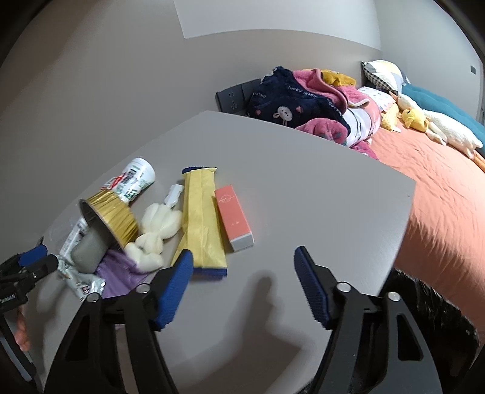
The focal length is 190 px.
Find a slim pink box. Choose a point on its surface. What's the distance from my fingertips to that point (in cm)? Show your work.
Where the fingertips would meet: pixel (244, 254), depth ≈ 12.9 cm
Slim pink box: pixel (235, 222), depth ≈ 15.9 cm
Forward = object depth − fingertip depth = 15.9 − 12.9 = 3.0 cm
Right of the fingertips ≈ -0.8 cm
Down from the fingertips ≈ -2.1 cm
Distance = √(forward² + right² + down²) = √(3.0² + (-0.8)² + (-2.1)²) = 3.7 cm
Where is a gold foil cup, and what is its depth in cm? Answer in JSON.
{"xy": [105, 207], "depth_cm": 13.9}
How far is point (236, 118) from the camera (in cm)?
36.6
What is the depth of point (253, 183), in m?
0.21
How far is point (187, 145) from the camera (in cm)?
32.5
